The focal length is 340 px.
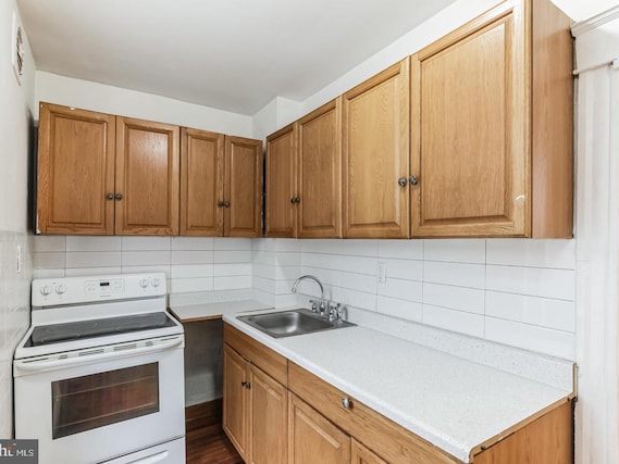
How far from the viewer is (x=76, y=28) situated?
168cm

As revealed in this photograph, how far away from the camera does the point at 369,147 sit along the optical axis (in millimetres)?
1508

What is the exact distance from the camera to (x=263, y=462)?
5.69 feet

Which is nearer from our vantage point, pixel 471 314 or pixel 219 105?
pixel 471 314

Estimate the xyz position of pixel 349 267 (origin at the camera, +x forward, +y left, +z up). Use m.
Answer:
(2.10, -0.25, -0.22)

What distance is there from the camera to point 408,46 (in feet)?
5.63

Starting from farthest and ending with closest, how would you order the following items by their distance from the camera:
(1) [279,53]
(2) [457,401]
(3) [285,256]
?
(3) [285,256] → (1) [279,53] → (2) [457,401]

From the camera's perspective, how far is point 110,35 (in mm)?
1734

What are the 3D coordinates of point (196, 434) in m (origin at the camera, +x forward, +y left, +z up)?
(2.42, 0.81, -1.45)

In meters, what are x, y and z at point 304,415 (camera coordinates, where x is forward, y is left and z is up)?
(1.42, 0.02, -0.78)

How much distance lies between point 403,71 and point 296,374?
1354 millimetres

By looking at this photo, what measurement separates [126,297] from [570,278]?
2.37 metres

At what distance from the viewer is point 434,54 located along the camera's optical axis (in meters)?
1.23

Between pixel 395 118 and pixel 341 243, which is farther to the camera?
pixel 341 243

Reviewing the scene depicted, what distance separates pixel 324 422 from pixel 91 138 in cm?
196

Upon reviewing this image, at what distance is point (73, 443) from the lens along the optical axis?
164cm

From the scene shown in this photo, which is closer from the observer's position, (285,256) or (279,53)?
(279,53)

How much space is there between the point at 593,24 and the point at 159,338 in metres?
2.30

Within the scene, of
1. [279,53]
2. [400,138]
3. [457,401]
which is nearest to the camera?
[457,401]

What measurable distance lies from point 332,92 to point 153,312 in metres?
1.92

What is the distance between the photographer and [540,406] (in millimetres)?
1018

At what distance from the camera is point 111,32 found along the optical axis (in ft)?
5.60

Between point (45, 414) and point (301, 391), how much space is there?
3.98ft
